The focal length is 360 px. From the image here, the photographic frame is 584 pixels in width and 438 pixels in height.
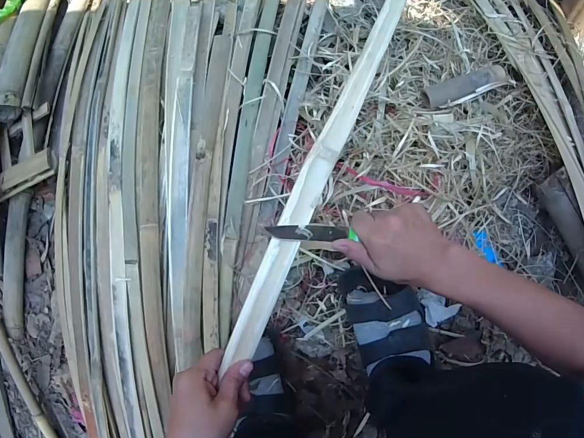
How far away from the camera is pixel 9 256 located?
60.9 centimetres

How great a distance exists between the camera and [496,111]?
519 mm

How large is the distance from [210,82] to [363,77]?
30.2cm

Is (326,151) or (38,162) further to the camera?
(38,162)

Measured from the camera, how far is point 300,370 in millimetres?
537

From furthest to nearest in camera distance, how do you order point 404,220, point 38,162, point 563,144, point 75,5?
point 75,5
point 38,162
point 563,144
point 404,220

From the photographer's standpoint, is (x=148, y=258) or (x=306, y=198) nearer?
(x=306, y=198)

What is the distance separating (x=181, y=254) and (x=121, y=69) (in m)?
0.374

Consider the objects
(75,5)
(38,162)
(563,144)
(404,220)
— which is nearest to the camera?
(404,220)

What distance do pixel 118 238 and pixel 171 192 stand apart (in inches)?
4.70

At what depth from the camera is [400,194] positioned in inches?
20.31

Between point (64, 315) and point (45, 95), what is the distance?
48.6 cm

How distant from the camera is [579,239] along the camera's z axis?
0.426 metres

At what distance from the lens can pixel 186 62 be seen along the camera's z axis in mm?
549

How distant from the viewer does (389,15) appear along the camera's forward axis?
41.1cm

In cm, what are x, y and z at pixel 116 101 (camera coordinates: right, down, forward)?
(-31.8, -21.5, 57.3)

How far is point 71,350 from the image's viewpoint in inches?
21.63

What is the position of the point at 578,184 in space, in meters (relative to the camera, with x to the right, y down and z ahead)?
(0.415, -0.056, 0.399)

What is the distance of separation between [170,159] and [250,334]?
1.060ft

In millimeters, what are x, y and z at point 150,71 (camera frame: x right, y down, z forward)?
(-255, -266, 572)

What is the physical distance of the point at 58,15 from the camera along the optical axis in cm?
65.9

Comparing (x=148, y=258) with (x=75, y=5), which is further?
(x=75, y=5)

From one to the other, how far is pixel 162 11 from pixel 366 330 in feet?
2.229
